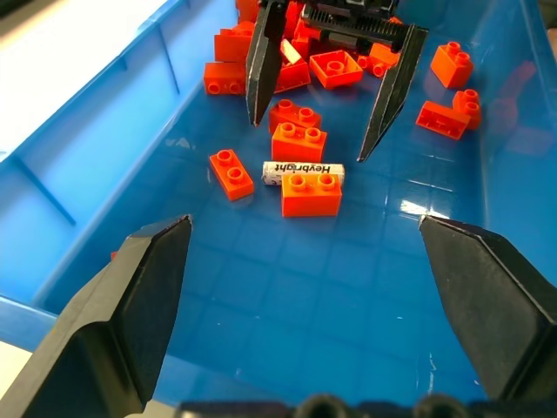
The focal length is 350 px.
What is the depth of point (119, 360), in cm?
6.3
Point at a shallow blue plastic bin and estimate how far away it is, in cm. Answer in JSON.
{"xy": [298, 308], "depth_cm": 15.9}
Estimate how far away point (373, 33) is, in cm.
19.7
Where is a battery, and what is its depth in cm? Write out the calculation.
Pixel: (273, 169)
Edge pixels: (263, 173), (344, 173)
Size in pixels = 344 - 263 = 81 px
Real size ≈ 4.5 cm
Distance from the camera = focal length * real size / size in pixels = 350 * 4.5 / 81 = 19.4 cm
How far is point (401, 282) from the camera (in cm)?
16.8
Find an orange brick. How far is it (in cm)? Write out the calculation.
Pixel: (235, 180)
Edge pixels: (219, 181), (243, 168)
Size in pixels = sqrt((243 - 219)^2 + (181 - 168)^2) = 27 px
Real size ≈ 1.5 cm
Distance from the camera = focal length * real size / size in pixels = 350 * 1.5 / 27 = 19.4 cm
